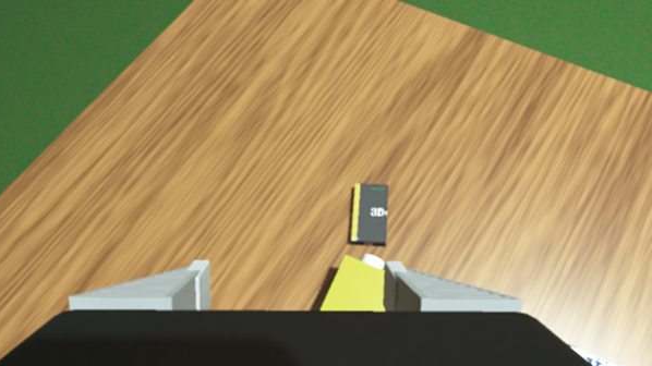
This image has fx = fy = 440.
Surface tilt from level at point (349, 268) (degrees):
0 degrees
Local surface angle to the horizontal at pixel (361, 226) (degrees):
0 degrees
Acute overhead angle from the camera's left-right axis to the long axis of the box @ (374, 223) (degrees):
85 degrees
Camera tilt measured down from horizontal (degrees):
62 degrees
